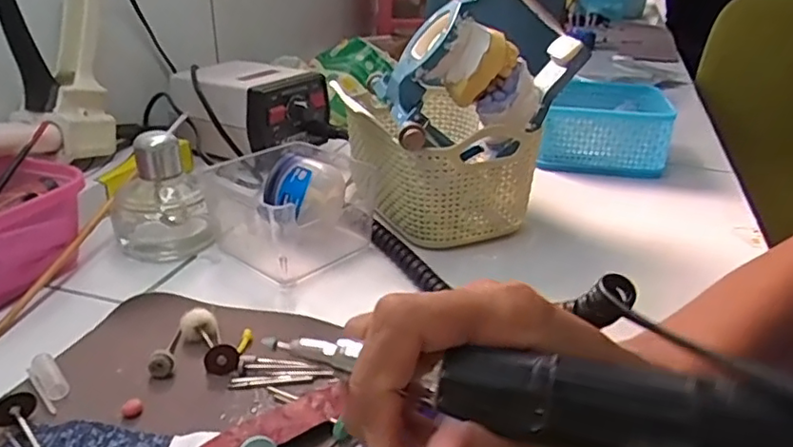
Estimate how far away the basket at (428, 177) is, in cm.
50.6
